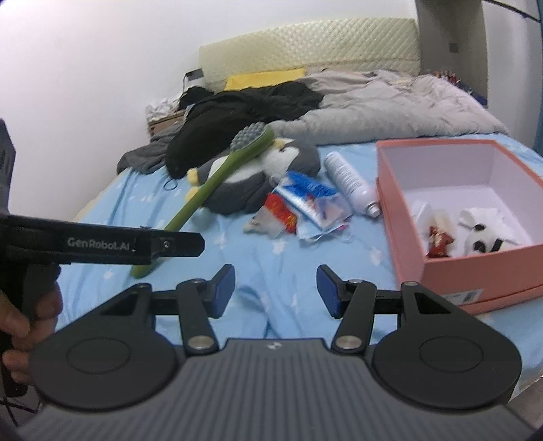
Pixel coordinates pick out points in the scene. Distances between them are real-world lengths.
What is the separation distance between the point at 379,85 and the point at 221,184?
3.043 feet

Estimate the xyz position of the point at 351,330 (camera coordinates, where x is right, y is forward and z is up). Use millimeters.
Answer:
(21, 61, -33)

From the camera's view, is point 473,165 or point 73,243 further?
point 473,165

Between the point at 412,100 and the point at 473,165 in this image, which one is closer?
the point at 473,165

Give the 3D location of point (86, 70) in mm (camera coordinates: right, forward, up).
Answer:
(-1308, 1163, 965)

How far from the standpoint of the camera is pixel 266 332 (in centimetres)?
30.5

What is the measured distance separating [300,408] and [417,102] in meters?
1.104

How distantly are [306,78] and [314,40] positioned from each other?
0.878 metres

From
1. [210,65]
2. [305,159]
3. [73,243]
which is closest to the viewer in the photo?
[73,243]

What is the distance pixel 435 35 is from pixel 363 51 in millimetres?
690

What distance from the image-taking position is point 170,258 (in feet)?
1.544

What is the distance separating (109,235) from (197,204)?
39.6 centimetres

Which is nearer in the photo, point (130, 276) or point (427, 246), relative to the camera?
point (427, 246)

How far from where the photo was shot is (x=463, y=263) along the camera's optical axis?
0.639 feet

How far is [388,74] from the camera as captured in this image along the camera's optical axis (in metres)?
1.186

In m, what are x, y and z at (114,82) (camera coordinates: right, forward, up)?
(-1.206, 1.425, 0.959)

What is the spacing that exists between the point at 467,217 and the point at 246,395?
1.578ft

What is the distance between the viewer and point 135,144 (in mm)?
1706

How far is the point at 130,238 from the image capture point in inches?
4.87

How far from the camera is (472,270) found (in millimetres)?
197

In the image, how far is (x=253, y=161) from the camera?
0.559 metres

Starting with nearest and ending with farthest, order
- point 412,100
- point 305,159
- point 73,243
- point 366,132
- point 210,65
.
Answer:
point 73,243
point 305,159
point 366,132
point 412,100
point 210,65

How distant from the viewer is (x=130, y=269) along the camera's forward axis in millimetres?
438
